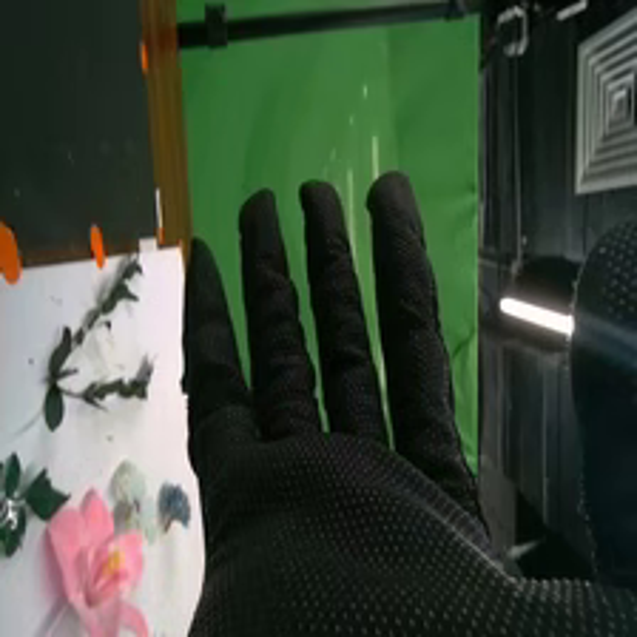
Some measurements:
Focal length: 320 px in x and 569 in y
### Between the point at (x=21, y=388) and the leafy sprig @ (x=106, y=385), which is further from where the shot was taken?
The leafy sprig @ (x=106, y=385).

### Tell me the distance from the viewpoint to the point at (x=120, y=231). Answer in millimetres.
313 millimetres.

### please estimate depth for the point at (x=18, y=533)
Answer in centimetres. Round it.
18 centimetres.

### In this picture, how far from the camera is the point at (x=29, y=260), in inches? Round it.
8 inches.

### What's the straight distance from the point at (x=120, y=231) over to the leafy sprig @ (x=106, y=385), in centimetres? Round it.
9 centimetres.

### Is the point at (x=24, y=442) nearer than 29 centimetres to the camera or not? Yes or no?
Yes.

